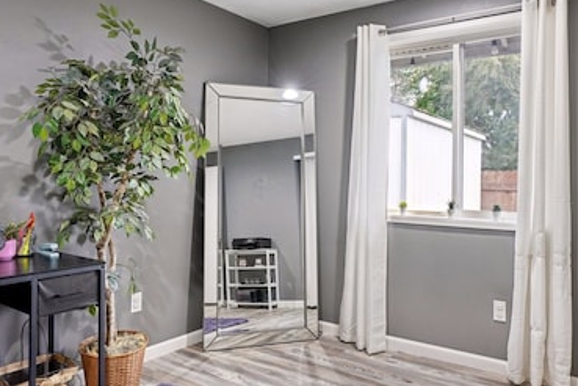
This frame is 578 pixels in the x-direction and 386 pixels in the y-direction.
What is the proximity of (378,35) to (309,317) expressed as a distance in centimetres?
219

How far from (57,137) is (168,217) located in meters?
0.99

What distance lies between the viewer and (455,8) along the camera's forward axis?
297 centimetres

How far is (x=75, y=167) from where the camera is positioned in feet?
7.92

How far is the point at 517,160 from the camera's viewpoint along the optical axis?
2.77m

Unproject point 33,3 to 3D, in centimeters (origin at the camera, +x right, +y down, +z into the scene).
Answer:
(-134, -100, 255)

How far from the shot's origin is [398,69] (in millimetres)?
3403

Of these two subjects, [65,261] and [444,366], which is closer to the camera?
[65,261]

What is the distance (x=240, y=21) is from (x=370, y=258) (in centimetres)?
213

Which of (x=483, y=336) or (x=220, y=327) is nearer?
(x=483, y=336)

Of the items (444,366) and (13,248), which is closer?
(13,248)

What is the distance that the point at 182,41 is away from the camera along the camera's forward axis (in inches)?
130

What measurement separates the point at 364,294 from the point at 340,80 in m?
1.62

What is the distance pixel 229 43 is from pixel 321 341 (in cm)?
240

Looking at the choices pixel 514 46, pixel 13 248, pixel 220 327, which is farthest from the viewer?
pixel 220 327

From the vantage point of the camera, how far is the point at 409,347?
127 inches

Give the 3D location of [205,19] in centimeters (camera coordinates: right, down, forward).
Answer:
(-60, -129, 345)

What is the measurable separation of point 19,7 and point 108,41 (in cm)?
50

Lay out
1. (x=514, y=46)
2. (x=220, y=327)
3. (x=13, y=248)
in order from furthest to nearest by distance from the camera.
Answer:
(x=220, y=327) > (x=514, y=46) > (x=13, y=248)

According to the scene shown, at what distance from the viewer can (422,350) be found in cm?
317

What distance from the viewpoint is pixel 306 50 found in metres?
3.73

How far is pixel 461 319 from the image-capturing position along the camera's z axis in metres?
2.99

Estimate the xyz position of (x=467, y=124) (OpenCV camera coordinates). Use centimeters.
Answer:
(124, -47, 307)
